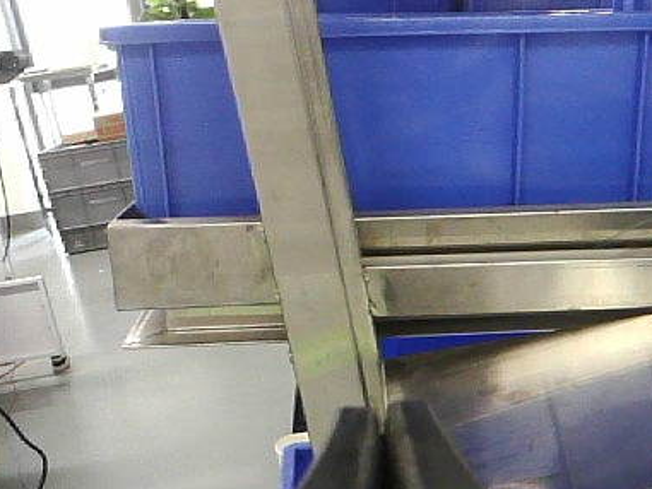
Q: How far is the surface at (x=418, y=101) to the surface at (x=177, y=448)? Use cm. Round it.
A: 174 cm
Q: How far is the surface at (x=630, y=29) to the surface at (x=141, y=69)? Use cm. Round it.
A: 38 cm
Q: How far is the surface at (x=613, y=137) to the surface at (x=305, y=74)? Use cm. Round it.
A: 28 cm
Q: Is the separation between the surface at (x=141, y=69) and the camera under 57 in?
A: Yes
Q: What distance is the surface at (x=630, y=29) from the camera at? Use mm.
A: 653 mm
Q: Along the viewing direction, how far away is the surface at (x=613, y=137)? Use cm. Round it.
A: 69 cm
